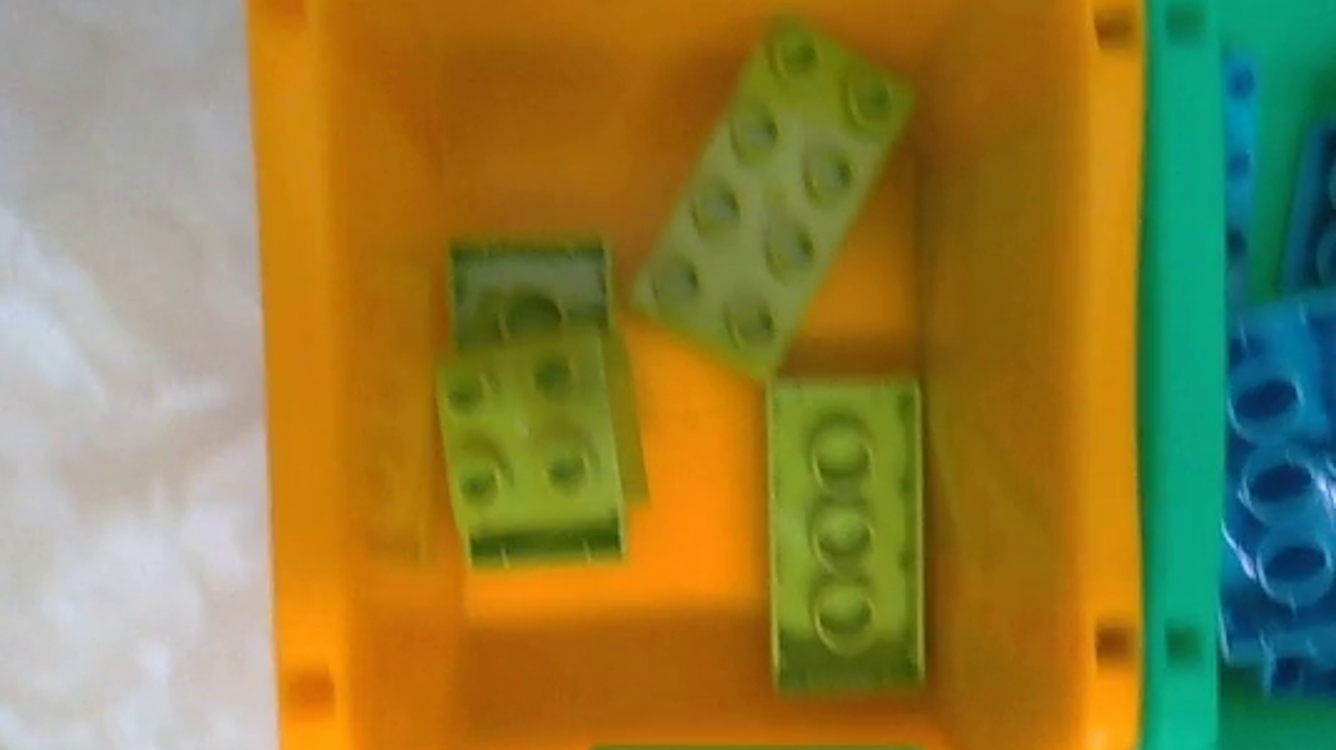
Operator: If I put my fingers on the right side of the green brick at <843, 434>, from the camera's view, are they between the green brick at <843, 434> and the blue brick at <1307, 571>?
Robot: Yes.
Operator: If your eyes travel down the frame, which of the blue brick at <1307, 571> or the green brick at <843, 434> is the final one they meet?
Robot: The blue brick.
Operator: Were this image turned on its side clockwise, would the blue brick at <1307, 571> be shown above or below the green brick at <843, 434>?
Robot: Below.
